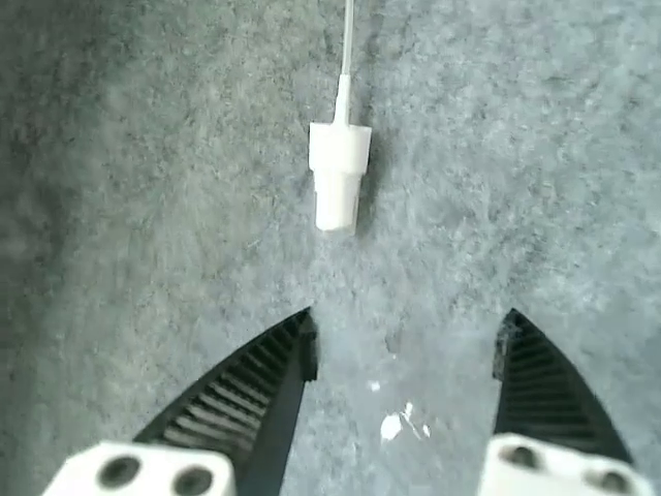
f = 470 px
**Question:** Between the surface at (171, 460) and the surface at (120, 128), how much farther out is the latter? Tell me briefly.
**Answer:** Approximately 145 mm.

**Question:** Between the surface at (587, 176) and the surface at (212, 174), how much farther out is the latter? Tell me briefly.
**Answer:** Approximately 50 mm.

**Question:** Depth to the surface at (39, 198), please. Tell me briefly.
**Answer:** 247 mm.

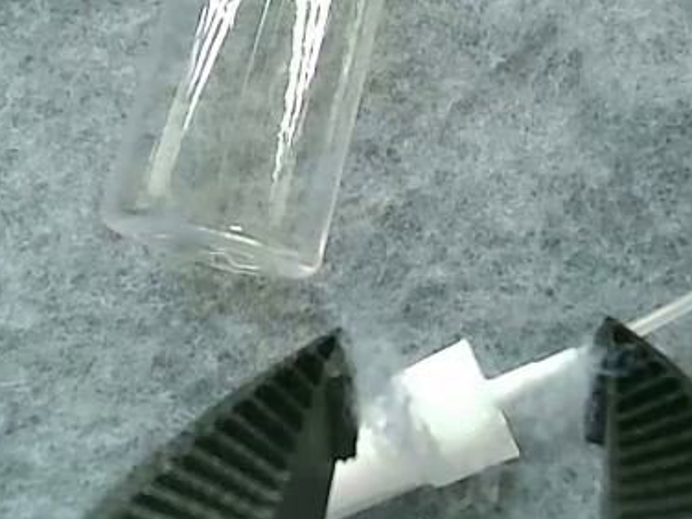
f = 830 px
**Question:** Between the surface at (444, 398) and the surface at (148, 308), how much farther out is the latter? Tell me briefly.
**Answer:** Approximately 29 mm.

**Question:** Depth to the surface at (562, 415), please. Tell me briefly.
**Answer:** 161 mm.

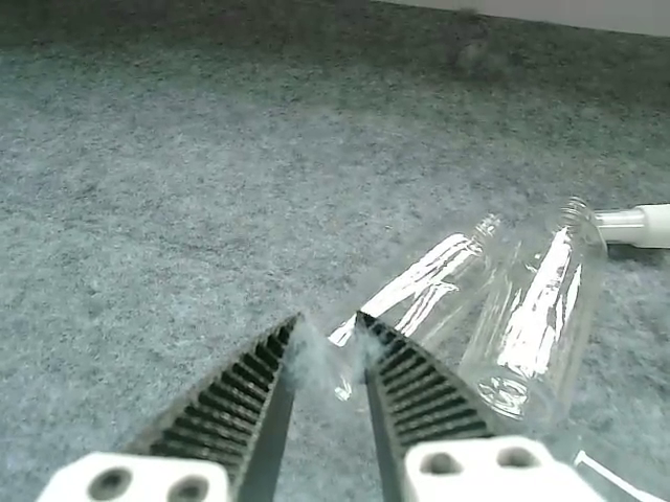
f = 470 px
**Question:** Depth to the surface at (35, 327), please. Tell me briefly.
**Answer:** 226 mm.

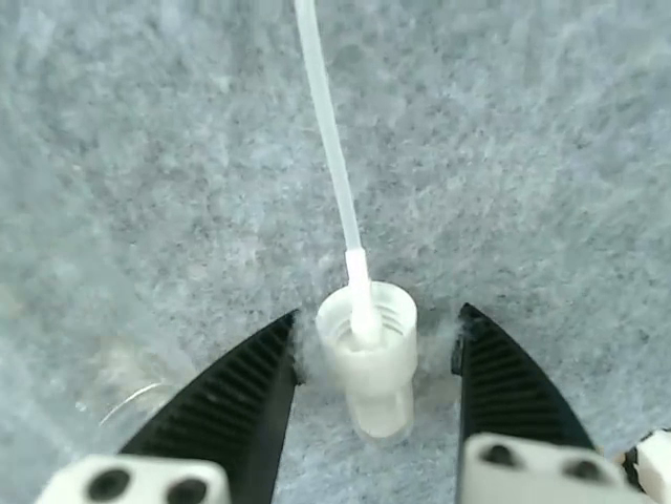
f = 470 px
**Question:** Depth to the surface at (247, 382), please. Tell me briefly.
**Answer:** 100 mm.

